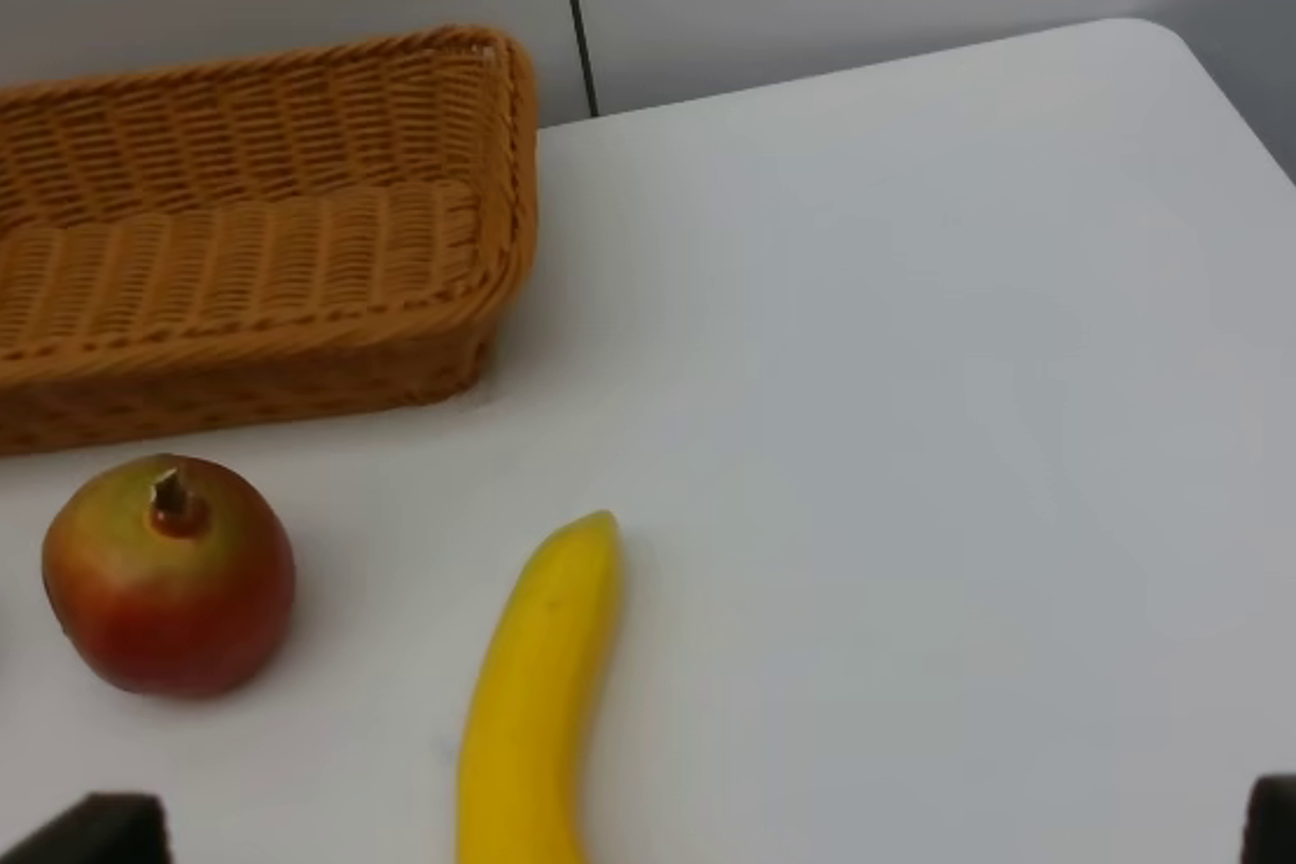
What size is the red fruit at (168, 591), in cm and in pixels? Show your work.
True span ~ 7.2 cm
Edges: (168, 456), (168, 694)
Apparent span = 694 - 456 = 238 px
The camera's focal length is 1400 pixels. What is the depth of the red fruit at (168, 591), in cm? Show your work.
Depth = focal length * true span / apparent span = 1400 * 7.2 / 238 = 42.4 cm
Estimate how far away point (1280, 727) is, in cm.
40.6
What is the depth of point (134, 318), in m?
0.59
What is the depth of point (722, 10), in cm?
63.6
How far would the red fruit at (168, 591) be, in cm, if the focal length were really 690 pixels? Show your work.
Depth = focal length * true span / apparent span = 690 * 7.2 / 238 = 20.9 cm
